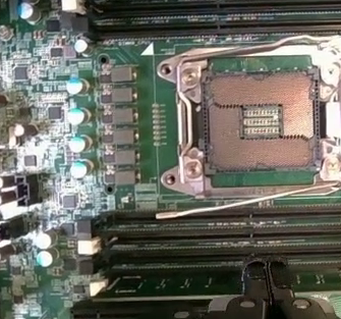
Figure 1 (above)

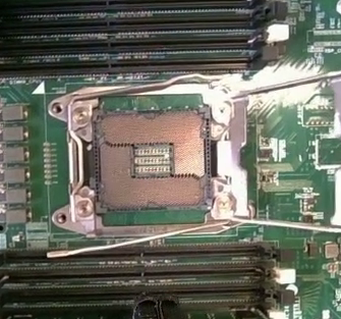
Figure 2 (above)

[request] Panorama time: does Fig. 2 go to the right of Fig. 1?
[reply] Yes.
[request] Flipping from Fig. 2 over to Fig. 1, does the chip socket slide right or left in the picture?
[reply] Right.
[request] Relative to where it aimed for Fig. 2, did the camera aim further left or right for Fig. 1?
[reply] Left.
